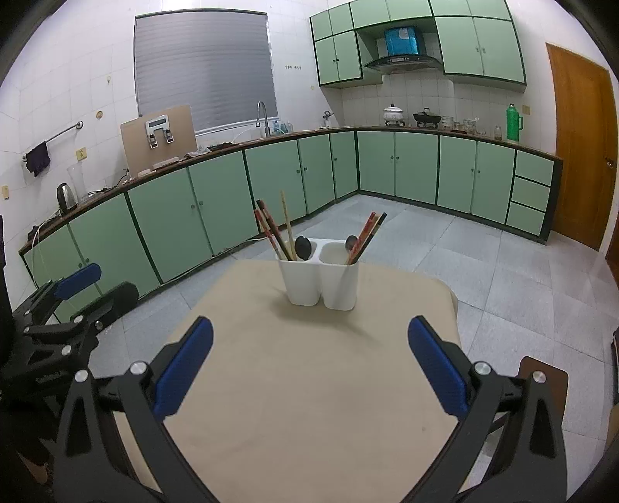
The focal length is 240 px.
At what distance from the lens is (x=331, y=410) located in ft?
0.956

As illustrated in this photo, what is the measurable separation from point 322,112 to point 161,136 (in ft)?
6.615

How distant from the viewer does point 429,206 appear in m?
2.146

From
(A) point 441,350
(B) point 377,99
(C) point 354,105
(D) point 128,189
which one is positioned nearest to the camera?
(A) point 441,350

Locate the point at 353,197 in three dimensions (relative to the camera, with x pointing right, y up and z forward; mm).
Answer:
(476, 628, 2608)

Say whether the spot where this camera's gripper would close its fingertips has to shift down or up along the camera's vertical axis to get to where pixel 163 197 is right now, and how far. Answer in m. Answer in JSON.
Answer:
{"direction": "up", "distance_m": 0.394}

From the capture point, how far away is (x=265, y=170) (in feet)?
5.701

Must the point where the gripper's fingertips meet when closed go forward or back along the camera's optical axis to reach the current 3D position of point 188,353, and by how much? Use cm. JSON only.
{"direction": "back", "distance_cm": 4.1}

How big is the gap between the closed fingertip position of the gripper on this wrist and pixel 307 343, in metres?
0.307

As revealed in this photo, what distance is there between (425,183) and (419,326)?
7.695 ft

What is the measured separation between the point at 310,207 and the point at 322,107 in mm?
1462

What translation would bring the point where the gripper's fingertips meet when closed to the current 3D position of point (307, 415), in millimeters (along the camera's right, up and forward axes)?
(-6, -200, 158)

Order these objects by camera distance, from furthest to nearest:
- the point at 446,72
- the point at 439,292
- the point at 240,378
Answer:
the point at 446,72 → the point at 439,292 → the point at 240,378

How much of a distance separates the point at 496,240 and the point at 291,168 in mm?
1841

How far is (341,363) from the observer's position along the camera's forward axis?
0.362 meters

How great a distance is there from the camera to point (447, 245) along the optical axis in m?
1.557

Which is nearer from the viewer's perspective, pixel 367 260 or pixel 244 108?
pixel 367 260

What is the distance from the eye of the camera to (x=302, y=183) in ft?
6.655

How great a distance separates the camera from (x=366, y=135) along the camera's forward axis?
7.434 feet

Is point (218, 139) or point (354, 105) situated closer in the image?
point (218, 139)

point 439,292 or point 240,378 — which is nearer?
point 240,378

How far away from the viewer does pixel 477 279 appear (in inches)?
46.95

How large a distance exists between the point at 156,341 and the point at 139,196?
0.865 m

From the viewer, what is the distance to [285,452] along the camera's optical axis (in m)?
0.237

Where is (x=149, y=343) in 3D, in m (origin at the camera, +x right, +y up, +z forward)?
(-0.909, -0.508, 1.031)

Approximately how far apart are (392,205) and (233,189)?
1.548m

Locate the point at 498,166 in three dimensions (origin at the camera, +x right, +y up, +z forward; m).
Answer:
(1.584, 0.734, 1.425)
